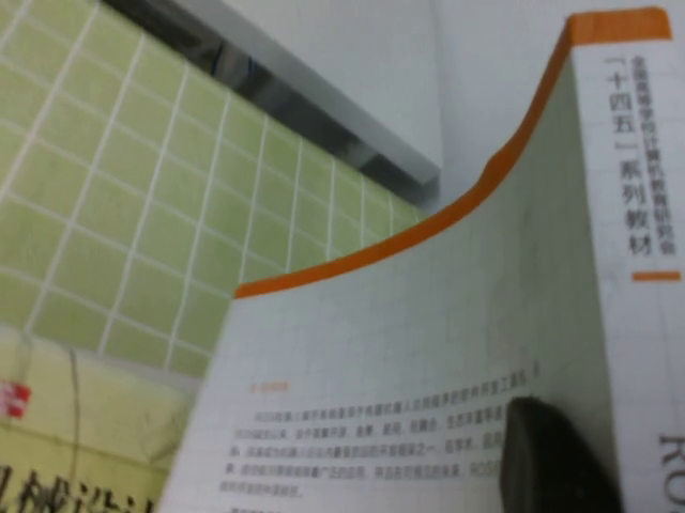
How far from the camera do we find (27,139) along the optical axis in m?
0.428

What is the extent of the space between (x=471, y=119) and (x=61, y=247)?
546mm

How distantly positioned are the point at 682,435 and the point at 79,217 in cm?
41.0

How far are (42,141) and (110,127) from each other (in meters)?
0.059

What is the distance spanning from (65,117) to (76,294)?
0.139m

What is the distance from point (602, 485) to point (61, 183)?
0.417 metres

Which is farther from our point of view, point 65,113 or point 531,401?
point 65,113

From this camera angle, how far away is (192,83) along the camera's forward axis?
1.881ft

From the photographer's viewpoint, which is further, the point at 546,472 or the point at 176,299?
the point at 176,299

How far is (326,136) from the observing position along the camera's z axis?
0.716m

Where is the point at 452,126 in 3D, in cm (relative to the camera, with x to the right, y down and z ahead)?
(14.9, -17.5, 82.1)

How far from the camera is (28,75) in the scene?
1.485 ft

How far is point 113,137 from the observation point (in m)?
0.480

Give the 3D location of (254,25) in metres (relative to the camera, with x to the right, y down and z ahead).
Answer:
(-0.078, -0.233, 0.633)

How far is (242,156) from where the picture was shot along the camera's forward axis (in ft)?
1.878

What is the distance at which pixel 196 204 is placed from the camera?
0.506 m

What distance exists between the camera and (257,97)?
674 millimetres

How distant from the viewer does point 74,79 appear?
0.481 meters

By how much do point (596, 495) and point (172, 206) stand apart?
0.442 metres

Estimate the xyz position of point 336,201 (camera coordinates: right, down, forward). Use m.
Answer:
(0.002, -0.062, 0.640)

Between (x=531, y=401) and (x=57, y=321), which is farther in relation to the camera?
(x=57, y=321)
